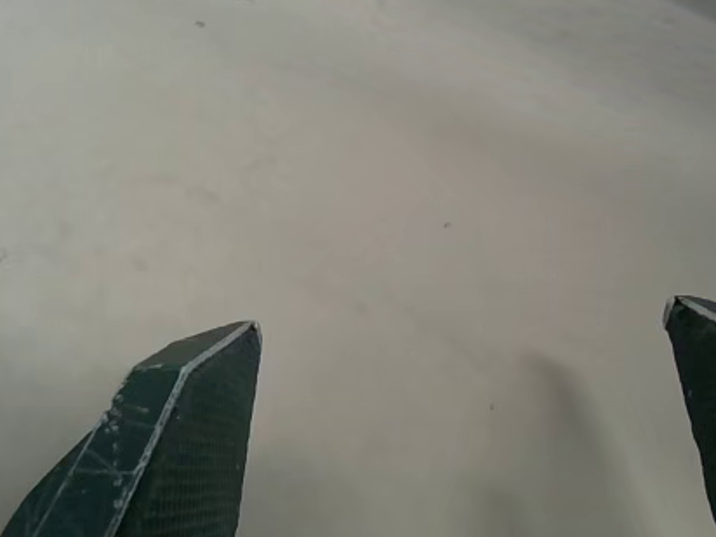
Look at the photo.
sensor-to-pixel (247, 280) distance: 12.5 cm
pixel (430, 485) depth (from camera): 10.4 cm
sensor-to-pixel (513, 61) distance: 18.7 cm
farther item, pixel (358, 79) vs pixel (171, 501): pixel (358, 79)
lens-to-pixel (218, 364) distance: 8.3 cm
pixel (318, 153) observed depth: 15.0 cm
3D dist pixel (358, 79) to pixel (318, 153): 3.1 cm
